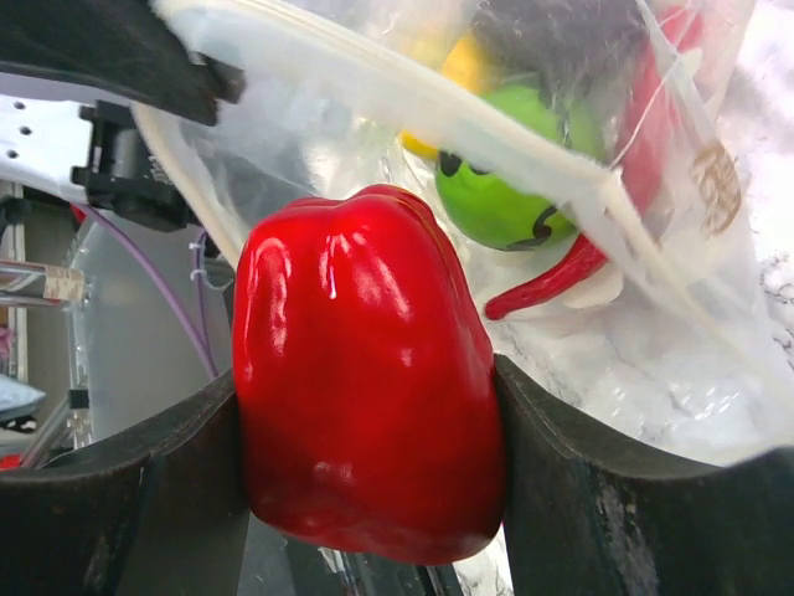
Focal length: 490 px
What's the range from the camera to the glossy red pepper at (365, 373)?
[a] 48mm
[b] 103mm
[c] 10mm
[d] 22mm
b
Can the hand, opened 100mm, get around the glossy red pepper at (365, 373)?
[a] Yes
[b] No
a
